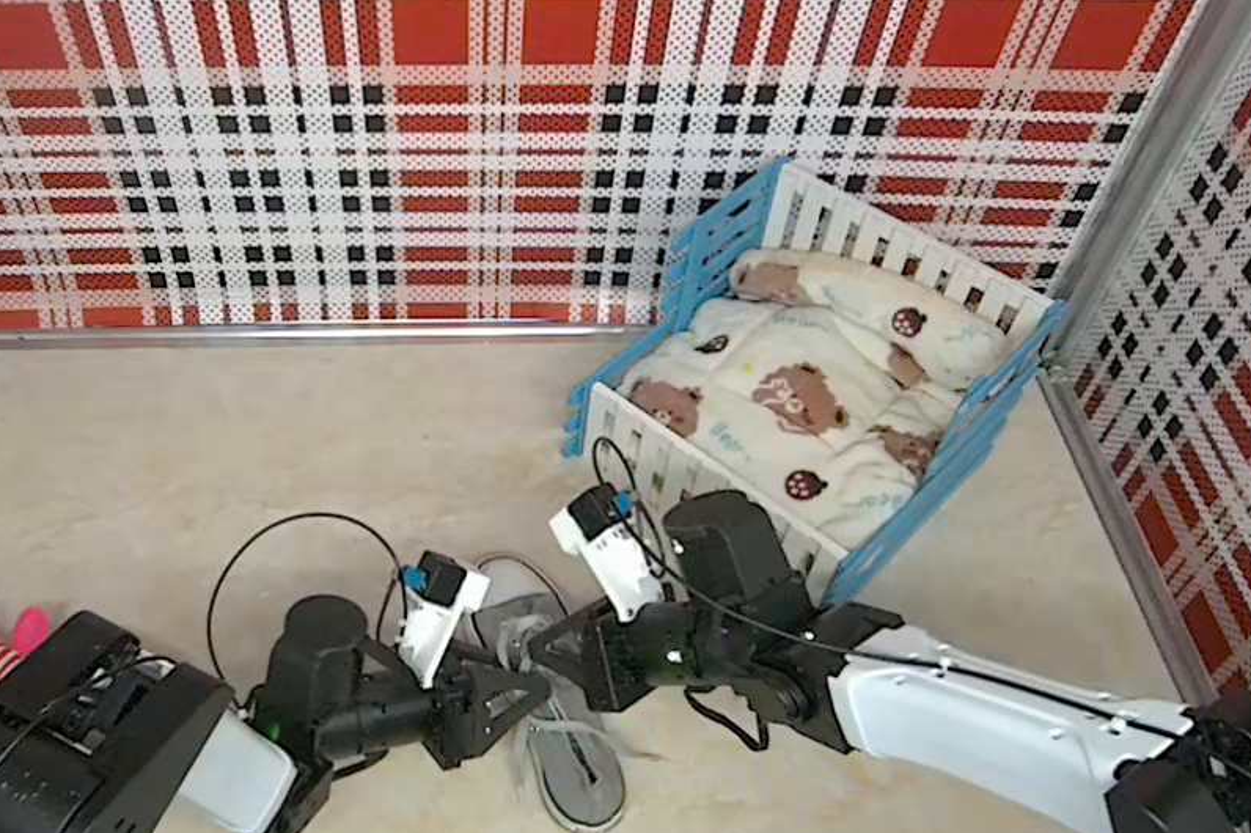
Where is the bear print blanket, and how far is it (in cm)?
(833, 388), 104.1 cm
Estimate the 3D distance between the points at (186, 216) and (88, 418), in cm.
23.1
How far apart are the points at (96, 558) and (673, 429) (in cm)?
54.5
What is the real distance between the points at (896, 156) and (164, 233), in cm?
74.5
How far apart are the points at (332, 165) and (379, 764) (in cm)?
59.2
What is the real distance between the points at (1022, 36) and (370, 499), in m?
0.717
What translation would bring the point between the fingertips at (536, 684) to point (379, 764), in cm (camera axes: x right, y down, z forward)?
-12.0, 5.1, -4.2
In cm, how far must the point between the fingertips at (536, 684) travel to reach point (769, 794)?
20.9
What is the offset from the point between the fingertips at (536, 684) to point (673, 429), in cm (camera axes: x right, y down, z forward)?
13.2, -20.1, 13.6
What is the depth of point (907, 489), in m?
0.985
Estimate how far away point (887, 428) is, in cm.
103.7
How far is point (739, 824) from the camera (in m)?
0.899
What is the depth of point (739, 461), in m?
1.012
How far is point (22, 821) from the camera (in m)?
0.504
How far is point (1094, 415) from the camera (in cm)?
121.3
